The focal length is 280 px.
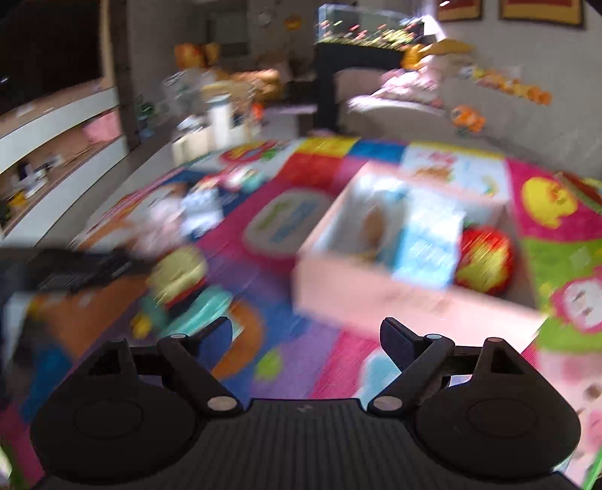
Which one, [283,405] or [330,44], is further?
[330,44]

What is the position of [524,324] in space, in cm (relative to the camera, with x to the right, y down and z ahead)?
(15.4, 4.9, 14.9)

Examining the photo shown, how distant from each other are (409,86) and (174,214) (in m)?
1.918

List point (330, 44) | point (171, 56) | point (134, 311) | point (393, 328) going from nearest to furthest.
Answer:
point (393, 328)
point (134, 311)
point (330, 44)
point (171, 56)

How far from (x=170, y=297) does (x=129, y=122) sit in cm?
294.3

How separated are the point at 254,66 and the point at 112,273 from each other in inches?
176.25

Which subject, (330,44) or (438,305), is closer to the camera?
(438,305)

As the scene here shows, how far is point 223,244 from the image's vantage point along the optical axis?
0.316 m

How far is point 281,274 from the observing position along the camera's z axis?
0.280m

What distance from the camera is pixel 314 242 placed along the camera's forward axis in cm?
21.2

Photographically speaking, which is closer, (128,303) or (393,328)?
(393,328)

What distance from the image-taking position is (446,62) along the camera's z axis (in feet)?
4.557

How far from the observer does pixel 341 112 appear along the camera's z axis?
192.2 cm

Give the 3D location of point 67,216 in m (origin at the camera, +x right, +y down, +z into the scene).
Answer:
(-1.673, -0.266, 1.420)

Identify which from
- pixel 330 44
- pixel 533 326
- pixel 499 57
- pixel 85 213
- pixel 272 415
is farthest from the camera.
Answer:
pixel 330 44

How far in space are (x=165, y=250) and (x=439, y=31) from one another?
8.662 ft

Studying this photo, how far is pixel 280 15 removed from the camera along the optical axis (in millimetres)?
3685

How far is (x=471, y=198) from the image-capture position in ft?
0.954

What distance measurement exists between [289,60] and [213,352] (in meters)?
4.590

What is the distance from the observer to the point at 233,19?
369.3 centimetres

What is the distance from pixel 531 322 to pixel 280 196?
34.9 centimetres

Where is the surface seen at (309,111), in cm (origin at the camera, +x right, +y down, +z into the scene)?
(4.7, -172.2, 307.8)

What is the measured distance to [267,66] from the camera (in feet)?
10.207
